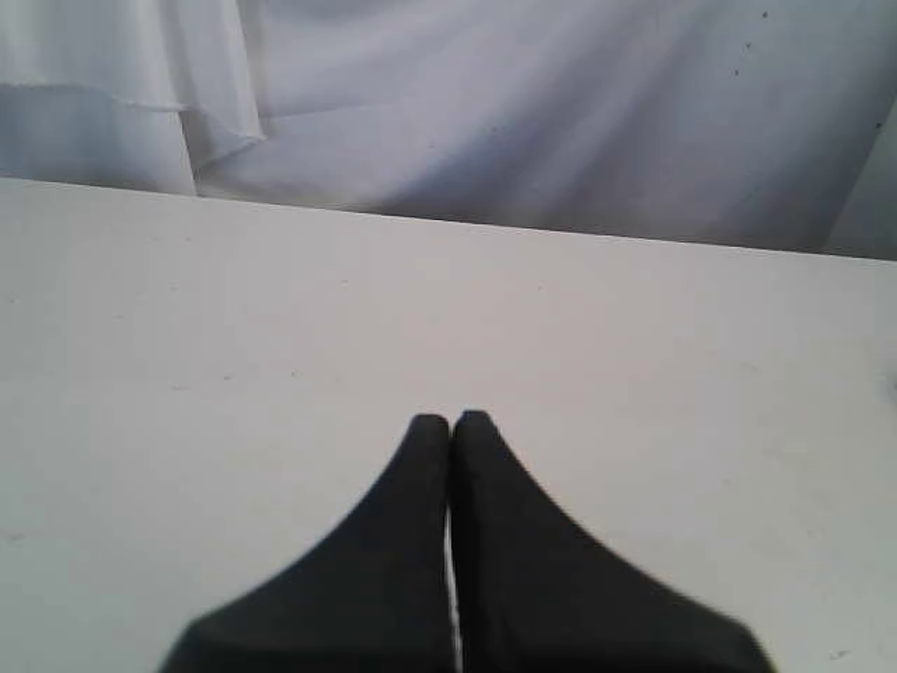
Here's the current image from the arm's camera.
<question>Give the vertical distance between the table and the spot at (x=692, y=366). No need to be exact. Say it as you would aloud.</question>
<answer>Zero centimetres.</answer>
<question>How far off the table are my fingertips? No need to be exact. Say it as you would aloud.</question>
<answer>Nineteen centimetres.</answer>
